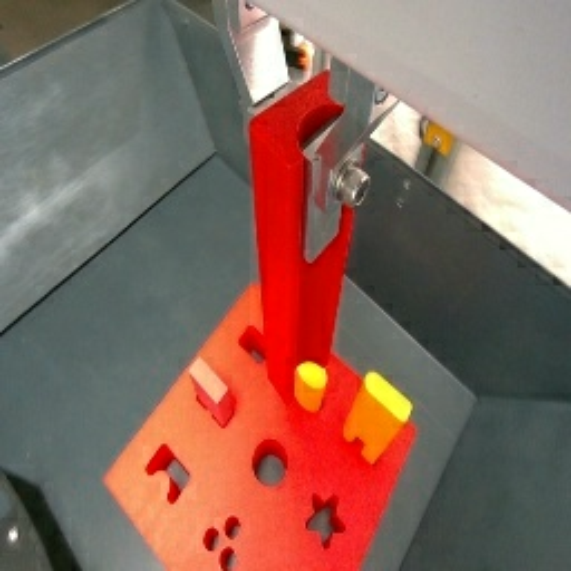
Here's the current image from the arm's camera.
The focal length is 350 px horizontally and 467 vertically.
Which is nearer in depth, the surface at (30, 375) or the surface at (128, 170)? The surface at (30, 375).
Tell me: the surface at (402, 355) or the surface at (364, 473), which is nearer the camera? The surface at (364, 473).
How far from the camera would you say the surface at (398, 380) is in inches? 17.4 inches.
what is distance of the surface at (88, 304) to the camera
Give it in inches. 18.8 inches.
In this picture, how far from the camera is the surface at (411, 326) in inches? 18.2 inches.
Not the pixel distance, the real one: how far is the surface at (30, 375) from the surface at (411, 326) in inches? 19.4 inches.
